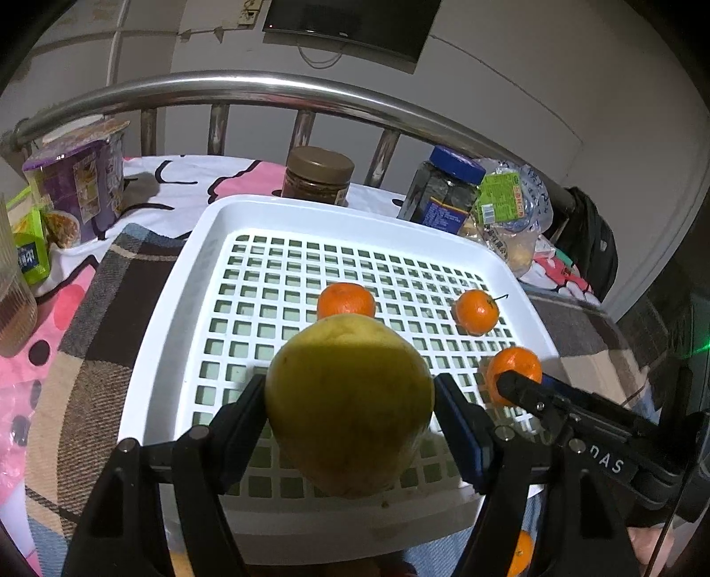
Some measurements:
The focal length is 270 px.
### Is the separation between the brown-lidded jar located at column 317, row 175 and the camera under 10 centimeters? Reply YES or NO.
NO

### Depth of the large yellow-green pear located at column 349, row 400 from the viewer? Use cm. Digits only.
7.9

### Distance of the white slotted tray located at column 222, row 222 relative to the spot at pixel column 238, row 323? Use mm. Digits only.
97

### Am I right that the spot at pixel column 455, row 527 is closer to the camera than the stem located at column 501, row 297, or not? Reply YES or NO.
YES

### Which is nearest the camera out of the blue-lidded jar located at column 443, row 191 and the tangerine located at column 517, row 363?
tangerine

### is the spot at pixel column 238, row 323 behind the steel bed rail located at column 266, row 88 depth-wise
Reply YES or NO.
NO

